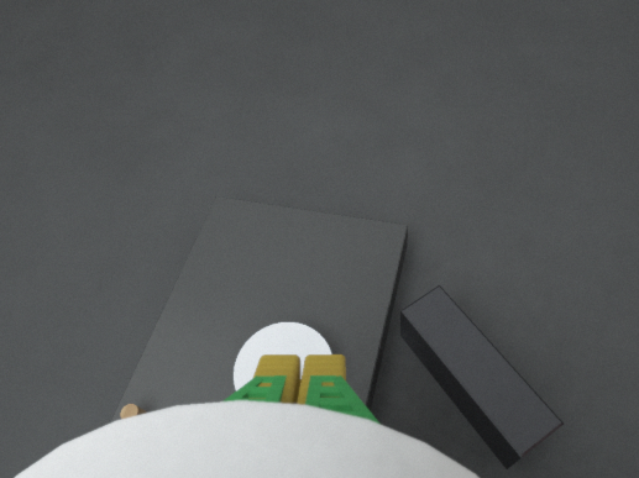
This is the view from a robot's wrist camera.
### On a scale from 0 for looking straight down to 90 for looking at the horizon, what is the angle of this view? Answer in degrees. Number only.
34

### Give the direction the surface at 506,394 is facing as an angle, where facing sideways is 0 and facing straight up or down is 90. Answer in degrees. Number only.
90

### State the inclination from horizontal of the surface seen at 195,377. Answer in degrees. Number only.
0

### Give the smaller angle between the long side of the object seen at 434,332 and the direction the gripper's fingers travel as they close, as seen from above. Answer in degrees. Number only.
57

